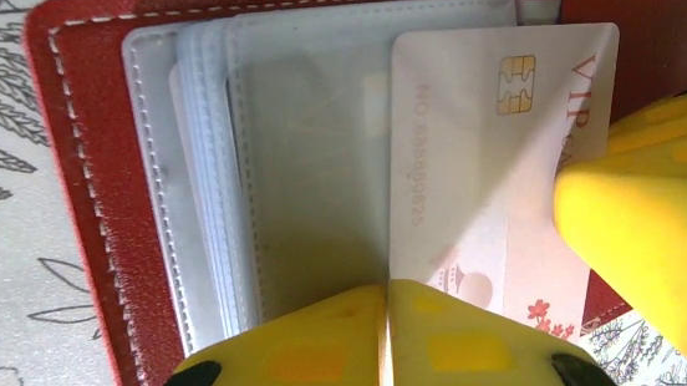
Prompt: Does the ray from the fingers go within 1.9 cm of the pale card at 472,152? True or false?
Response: False.

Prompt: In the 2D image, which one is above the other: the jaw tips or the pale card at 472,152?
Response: The pale card at 472,152.

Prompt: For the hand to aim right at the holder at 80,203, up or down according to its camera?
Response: Up.

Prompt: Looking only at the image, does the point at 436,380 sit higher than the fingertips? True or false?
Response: False.

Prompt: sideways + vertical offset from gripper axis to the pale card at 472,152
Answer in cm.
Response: 1.7 cm right; 2.6 cm up.

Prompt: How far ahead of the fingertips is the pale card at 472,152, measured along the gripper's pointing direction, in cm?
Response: 1.3 cm.

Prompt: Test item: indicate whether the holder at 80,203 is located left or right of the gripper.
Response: Left.

